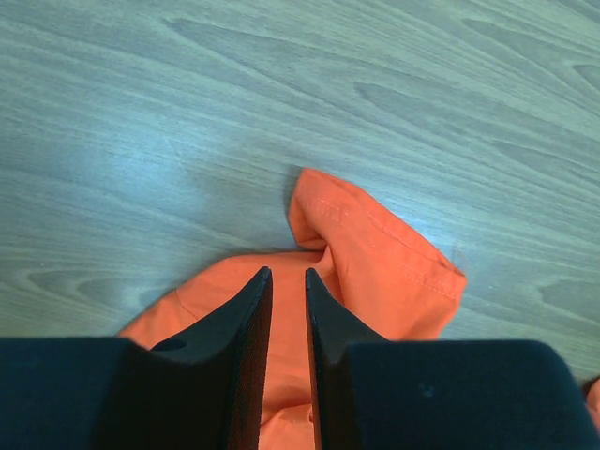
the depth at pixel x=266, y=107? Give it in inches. Around 9.2 inches.
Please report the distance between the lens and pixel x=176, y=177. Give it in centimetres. Roughly 22.7 centimetres.
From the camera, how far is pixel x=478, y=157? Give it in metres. Its depth is about 0.269 metres.
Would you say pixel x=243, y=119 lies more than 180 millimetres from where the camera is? Yes
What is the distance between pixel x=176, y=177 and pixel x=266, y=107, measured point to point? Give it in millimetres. Roughly 72 millimetres in a straight line.
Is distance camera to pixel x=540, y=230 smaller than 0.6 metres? Yes
